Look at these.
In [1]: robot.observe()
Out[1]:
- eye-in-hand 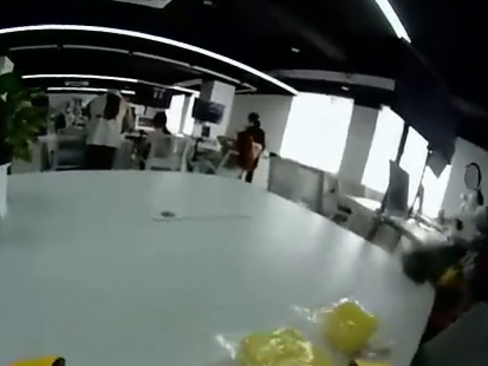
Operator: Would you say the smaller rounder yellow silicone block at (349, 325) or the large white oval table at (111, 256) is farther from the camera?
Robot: the large white oval table
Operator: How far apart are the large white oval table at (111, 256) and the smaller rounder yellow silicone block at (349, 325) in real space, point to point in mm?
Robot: about 373 mm
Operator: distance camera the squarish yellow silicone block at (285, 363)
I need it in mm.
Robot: about 183 mm
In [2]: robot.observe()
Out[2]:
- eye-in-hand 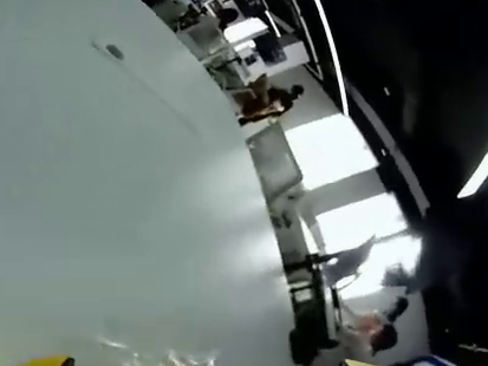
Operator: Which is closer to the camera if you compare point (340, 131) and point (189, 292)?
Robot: point (189, 292)
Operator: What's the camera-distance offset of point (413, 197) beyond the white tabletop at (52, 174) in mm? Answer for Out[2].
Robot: about 3542 mm
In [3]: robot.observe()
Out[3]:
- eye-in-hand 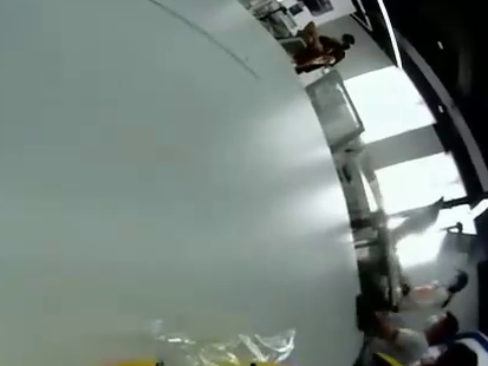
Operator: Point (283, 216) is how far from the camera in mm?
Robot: about 301 mm
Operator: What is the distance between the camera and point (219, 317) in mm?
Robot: about 156 mm
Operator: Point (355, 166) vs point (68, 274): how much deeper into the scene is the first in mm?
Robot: about 2006 mm
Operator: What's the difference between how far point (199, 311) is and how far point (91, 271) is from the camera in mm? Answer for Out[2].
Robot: about 106 mm
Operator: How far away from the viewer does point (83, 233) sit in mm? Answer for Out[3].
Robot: about 104 mm
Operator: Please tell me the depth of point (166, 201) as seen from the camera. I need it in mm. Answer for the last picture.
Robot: about 159 mm
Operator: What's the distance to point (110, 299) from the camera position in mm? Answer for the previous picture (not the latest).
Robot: about 155 mm
